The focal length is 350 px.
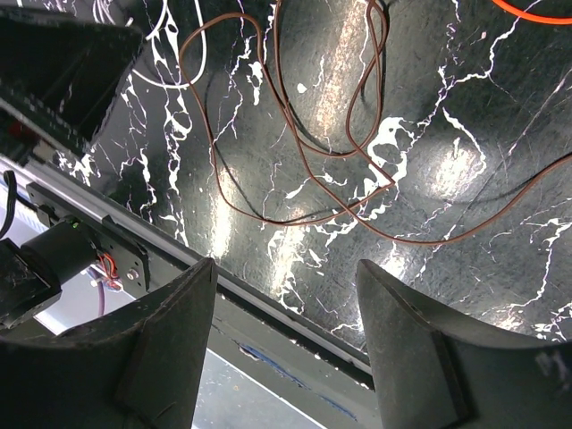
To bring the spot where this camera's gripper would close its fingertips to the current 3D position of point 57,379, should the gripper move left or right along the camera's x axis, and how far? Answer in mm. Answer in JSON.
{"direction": "left", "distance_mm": 32}

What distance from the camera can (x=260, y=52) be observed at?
0.662 ft

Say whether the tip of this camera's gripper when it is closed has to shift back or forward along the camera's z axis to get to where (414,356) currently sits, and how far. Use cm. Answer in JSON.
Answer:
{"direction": "back", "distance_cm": 6.9}

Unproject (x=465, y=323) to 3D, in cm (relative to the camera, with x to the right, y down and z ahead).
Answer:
(4.0, 2.4, 7.9)

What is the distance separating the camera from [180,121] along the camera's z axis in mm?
264

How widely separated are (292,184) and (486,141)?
0.12 metres

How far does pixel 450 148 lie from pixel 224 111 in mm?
145

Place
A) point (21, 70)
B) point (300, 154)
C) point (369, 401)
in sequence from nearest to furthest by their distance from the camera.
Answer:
1. point (21, 70)
2. point (300, 154)
3. point (369, 401)

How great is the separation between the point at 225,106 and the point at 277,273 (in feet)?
0.48

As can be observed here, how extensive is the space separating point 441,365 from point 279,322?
29.8cm

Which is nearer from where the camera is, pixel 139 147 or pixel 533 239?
pixel 533 239

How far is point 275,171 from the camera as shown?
0.24m

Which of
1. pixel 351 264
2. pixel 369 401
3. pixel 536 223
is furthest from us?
pixel 369 401

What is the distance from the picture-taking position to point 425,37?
160mm

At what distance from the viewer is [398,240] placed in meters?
0.23

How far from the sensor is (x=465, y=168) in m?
0.18

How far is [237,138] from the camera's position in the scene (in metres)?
0.25

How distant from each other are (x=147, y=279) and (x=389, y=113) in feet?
1.15

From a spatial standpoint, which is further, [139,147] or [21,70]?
[139,147]

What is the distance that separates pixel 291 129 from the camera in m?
0.22

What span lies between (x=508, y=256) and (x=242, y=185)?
18.1cm

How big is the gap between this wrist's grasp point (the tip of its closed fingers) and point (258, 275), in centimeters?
17.5

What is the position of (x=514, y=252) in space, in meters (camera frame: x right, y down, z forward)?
(0.125, 0.019, 0.193)

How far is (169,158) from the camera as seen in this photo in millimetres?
293

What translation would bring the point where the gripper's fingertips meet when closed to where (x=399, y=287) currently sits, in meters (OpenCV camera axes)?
(0.035, 0.002, -0.042)

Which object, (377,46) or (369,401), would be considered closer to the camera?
(377,46)

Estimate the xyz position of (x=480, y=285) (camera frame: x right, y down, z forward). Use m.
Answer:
(0.118, 0.041, 0.214)
